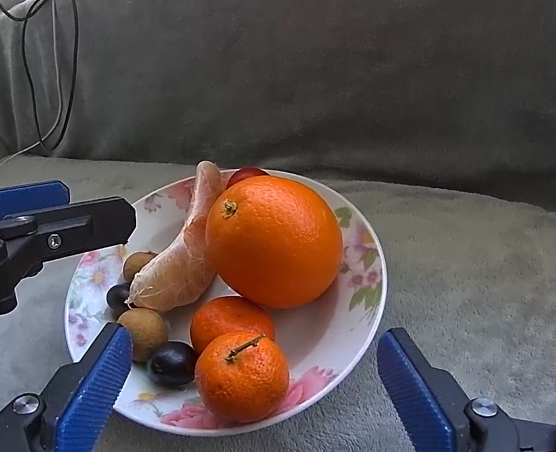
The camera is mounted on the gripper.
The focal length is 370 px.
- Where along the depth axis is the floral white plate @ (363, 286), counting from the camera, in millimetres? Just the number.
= 183
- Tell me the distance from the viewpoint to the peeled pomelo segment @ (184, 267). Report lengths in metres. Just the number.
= 0.197
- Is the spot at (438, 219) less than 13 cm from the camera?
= No
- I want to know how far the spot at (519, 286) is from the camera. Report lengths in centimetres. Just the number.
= 19.3
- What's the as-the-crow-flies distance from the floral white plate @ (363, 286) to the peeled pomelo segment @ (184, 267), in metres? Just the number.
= 0.096
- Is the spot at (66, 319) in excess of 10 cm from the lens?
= Yes
